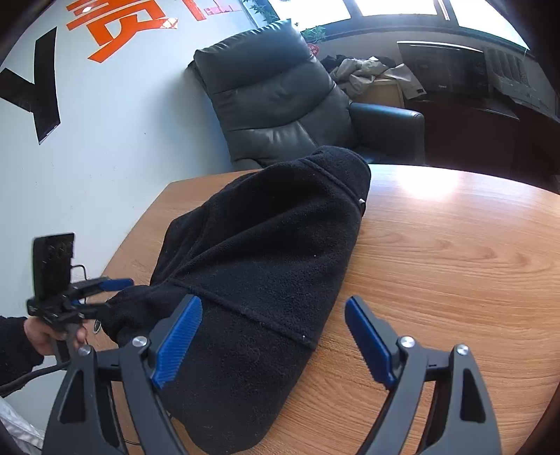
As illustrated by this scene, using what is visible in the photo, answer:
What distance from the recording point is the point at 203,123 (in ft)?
2.897

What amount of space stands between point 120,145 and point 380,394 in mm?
987

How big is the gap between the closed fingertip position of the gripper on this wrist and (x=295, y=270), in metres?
0.079

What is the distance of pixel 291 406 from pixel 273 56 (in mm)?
1036

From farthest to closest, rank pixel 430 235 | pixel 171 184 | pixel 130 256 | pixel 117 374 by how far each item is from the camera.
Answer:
pixel 171 184
pixel 130 256
pixel 430 235
pixel 117 374

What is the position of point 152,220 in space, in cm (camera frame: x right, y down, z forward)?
(-43.7, -6.7, 68.0)

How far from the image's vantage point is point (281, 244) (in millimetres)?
219

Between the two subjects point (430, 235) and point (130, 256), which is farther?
point (130, 256)

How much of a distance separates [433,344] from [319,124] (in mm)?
926

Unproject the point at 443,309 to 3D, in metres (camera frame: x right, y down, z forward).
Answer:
(0.180, 0.075, 0.167)

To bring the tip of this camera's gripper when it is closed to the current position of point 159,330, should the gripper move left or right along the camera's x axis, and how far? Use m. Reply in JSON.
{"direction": "left", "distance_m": 0.052}

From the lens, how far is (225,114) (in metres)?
0.808

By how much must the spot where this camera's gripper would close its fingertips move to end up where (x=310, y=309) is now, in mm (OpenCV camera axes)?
(32, 27, 59)

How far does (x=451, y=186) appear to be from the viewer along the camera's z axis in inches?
9.70

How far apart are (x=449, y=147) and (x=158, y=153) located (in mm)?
1406

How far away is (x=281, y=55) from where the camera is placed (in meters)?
0.649

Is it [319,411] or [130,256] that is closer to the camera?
[319,411]

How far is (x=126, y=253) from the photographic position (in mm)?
627

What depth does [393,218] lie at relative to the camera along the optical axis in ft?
0.882

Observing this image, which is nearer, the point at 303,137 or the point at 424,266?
the point at 424,266

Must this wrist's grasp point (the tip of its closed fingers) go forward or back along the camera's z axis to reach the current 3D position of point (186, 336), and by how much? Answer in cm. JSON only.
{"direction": "back", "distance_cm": 3.9}

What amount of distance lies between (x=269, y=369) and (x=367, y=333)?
10.9cm

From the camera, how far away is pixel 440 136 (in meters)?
0.770

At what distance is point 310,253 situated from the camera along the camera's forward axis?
8.43 inches

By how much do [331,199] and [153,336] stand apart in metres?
0.204

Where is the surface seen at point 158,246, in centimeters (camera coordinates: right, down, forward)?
(-31.9, 2.0, 53.1)

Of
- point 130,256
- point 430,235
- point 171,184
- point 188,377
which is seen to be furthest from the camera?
point 171,184
